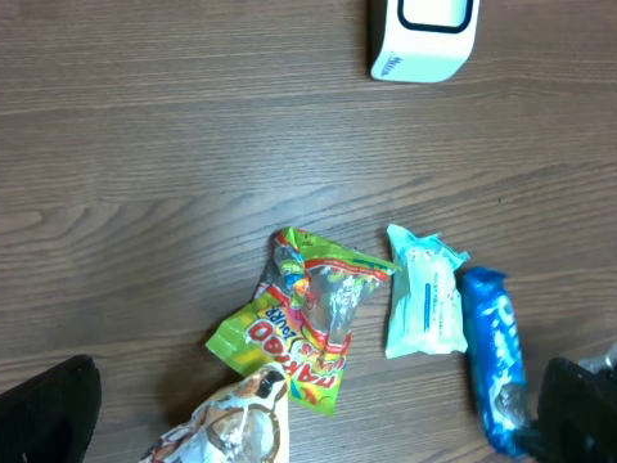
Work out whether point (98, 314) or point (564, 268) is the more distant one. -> Seen from the camera, of point (98, 314) and point (564, 268) the further one is point (564, 268).
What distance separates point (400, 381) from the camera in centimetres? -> The camera is separated from point (400, 381) by 42.5 cm.
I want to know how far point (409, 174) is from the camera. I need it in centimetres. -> The depth of point (409, 174) is 43.8 cm.
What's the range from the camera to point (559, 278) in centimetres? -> The camera sees point (559, 278) at a depth of 46.6 cm.
